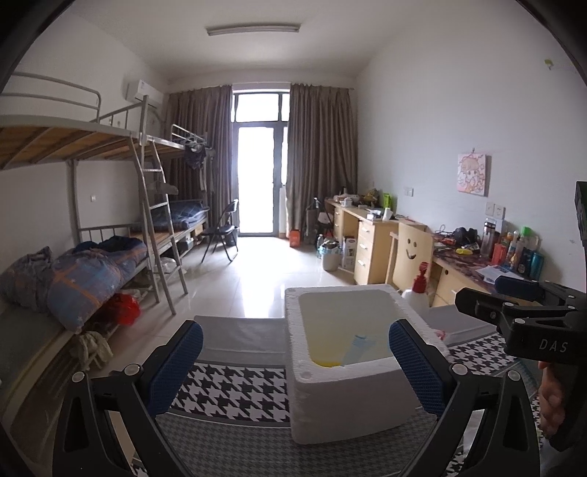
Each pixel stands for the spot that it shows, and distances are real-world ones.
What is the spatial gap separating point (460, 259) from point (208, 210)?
3277mm

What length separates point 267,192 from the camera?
11.999 feet

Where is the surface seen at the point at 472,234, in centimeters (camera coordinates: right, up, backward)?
(111.6, 13.5, -109.1)

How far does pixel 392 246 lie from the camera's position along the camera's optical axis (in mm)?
1445

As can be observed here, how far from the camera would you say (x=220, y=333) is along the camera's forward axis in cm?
44.8

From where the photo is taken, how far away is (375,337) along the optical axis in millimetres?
337

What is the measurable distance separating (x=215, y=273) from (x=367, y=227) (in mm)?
1671

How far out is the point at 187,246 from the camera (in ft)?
9.181

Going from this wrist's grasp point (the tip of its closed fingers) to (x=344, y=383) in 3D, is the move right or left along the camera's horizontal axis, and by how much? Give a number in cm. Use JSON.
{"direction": "right", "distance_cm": 4.4}

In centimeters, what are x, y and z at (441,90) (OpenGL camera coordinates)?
(124.4, 139.8, -121.0)

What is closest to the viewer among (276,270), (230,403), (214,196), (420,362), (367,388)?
(420,362)

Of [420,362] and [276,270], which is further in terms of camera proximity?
[276,270]

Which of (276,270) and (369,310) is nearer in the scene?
(369,310)

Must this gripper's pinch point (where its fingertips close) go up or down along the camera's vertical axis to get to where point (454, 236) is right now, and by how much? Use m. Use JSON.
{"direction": "up", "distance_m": 0.162}

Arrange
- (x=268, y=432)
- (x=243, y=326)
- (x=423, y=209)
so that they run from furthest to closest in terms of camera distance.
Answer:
(x=423, y=209)
(x=243, y=326)
(x=268, y=432)

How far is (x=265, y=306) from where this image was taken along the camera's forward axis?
1886 mm

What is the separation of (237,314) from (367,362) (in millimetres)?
1688

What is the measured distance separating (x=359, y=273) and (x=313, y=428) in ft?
6.612

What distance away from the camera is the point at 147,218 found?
136.5 cm

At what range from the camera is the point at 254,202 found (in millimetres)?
3681

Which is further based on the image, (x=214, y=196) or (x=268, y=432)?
(x=214, y=196)

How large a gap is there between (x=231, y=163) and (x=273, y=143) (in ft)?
2.515

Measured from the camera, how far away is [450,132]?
1277 mm

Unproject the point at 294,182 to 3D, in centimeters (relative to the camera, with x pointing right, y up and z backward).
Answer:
(-1.0, 116.1, -347.9)

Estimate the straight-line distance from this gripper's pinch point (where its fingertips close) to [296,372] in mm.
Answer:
83

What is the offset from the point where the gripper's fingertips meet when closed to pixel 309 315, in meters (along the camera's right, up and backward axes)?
(0.022, -0.051, -0.188)

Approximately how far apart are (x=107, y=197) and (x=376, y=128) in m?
3.581
